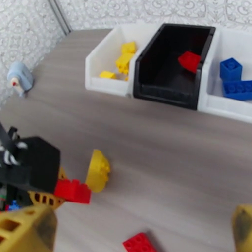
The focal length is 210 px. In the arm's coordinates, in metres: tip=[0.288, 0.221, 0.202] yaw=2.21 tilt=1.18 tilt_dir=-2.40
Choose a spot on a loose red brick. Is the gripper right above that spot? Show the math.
Loose red brick: pixel (141, 248)
Going straight down, the gripper lands at: (185, 243)
Gap right in the image ~ -0.054 m
Gap up in the image ~ -0.006 m
Image right, in the arm's axes = (cos(yaw), sin(yaw)) = (cos(2.21), sin(2.21)) = (-0.597, 0.803)
Image up, in the arm's axes = (-sin(yaw), cos(yaw)) = (-0.803, -0.597)
Move = gap right * image right + gap up * image up = -0.054 * (-0.597, 0.803) + (-0.006) * (-0.803, -0.597) = (0.037, -0.040) m
New position = tip + move = (0.288, 0.221) + (0.037, -0.040) = (0.325, 0.181) m
Length of the move = sqrt(0.037**2 + (-0.040)**2) = 0.054 m
Lined up (within 0.02 m)? 0.054 >= 0.02, so no
